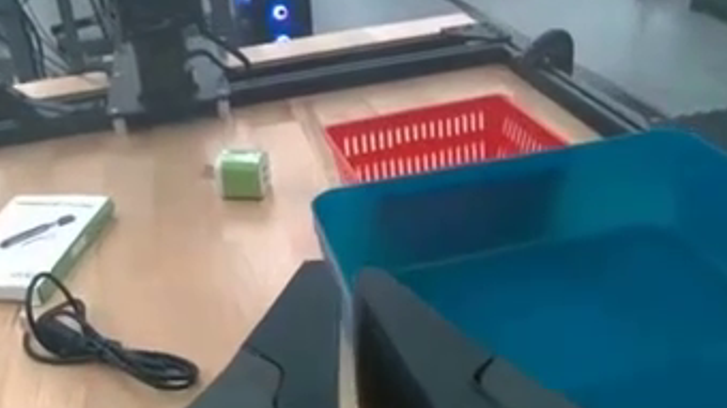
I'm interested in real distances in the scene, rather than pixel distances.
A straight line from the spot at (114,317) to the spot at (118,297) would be 0.02 m long.
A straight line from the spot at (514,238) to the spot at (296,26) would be 2.51 m long.
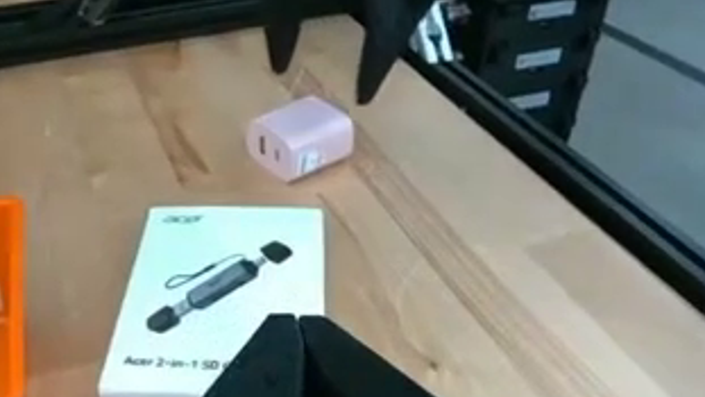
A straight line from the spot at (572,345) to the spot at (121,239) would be 0.21 m long.
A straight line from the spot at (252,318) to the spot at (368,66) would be 0.15 m long.
